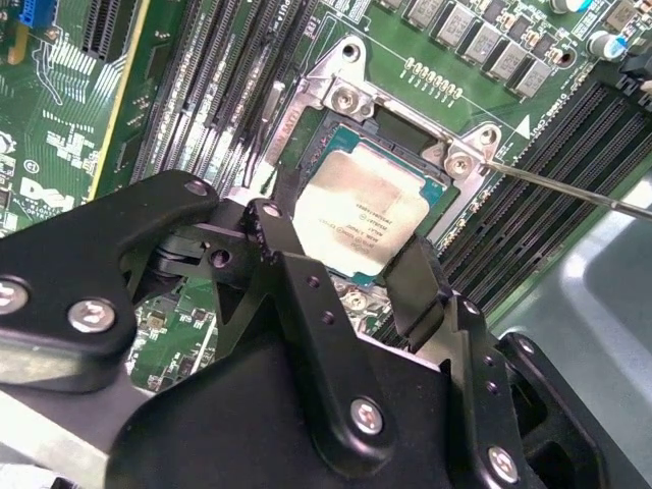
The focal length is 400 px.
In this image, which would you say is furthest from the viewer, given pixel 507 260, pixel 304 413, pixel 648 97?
pixel 507 260

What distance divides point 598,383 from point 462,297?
0.219ft

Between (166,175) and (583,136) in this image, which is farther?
(583,136)

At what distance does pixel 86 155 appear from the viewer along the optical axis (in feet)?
0.47

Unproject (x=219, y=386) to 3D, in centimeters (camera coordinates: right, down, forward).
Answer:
(-1.7, 2.3, 6.5)

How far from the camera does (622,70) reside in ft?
0.40

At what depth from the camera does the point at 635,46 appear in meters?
0.12

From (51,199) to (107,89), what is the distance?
2.02 inches

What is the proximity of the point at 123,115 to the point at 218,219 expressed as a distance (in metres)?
0.04

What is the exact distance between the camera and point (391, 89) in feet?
0.44

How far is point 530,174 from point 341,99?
0.209ft

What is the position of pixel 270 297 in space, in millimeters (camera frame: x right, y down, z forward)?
(-12, 12, 90)

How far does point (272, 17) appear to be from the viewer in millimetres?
121

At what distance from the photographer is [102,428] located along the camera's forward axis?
0.06 meters

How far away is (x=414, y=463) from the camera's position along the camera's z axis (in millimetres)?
67

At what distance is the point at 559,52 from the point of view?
0.418 feet

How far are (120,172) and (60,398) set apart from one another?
0.295 ft

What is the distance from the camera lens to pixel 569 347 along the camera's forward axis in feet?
0.50

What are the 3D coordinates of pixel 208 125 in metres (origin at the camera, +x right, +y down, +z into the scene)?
(-0.040, -0.040, 0.137)

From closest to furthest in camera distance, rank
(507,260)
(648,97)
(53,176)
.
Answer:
(648,97) → (53,176) → (507,260)

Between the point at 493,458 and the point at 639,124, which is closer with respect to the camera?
the point at 493,458

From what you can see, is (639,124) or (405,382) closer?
(405,382)

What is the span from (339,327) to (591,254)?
0.14 m
